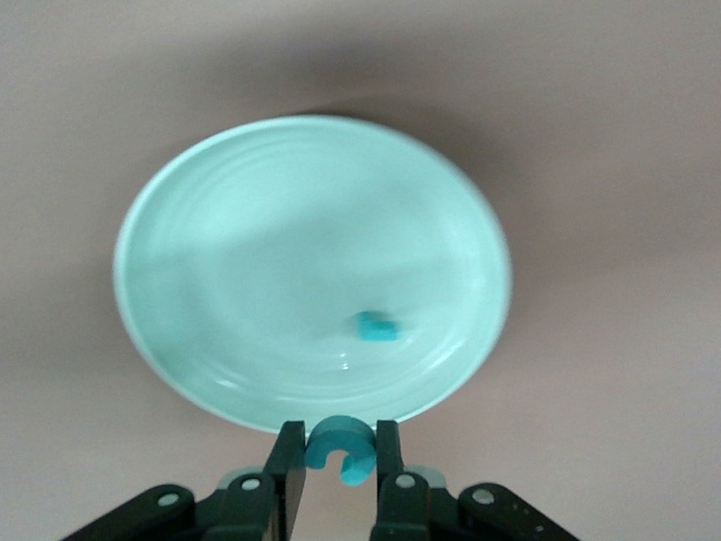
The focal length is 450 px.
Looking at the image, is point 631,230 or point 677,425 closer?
point 631,230

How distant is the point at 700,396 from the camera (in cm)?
32.1

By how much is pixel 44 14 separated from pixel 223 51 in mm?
71

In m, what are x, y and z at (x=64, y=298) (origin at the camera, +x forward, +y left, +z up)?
(0.258, 0.168, -0.016)

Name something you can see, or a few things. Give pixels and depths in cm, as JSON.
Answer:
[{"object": "green plate", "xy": [260, 245], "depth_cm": 24.3}]

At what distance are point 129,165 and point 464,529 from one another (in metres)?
0.21

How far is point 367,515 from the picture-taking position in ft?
1.25

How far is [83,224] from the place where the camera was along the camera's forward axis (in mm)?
235

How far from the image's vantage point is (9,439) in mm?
317

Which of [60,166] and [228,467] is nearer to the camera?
[60,166]

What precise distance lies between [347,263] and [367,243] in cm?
1.6

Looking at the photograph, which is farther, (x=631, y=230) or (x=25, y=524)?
(x=25, y=524)

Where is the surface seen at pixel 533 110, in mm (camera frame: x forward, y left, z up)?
(213, -82, 76)

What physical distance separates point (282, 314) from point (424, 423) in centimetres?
13.7

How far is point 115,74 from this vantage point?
199mm

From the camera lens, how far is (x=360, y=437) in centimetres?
14.6

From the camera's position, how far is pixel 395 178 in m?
0.22

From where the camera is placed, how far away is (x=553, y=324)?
28.0 cm
